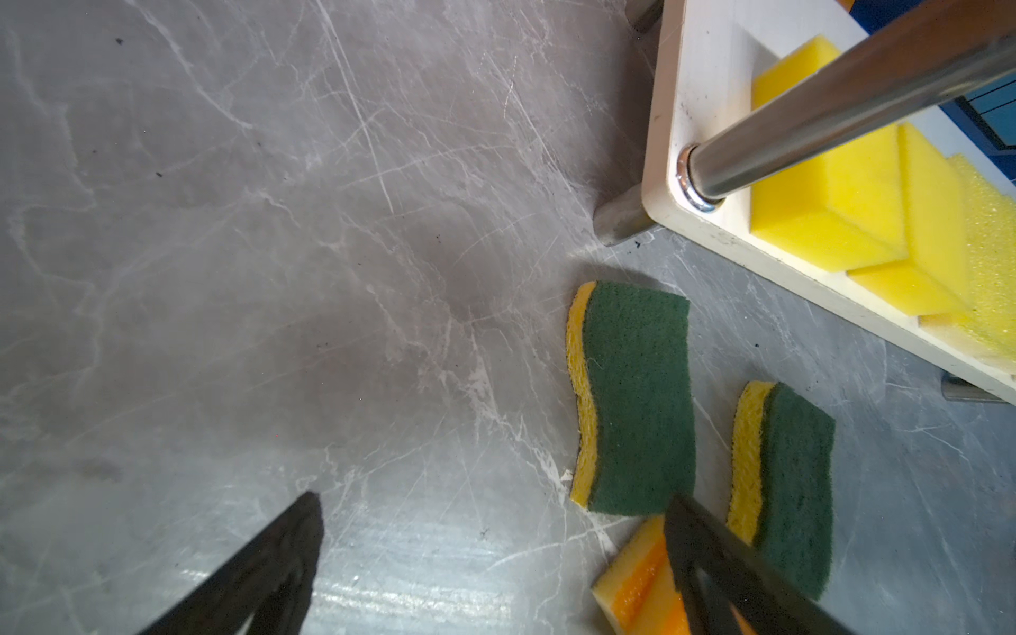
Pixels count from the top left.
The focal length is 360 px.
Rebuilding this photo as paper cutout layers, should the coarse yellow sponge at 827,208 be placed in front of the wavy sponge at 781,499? yes
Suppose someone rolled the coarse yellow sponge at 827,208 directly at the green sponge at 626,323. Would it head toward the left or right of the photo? left
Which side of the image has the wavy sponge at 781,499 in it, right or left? right
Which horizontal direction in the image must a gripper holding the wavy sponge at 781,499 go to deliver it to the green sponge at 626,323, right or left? left
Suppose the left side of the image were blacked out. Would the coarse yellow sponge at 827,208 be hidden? no
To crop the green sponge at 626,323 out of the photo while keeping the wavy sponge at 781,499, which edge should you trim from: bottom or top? top
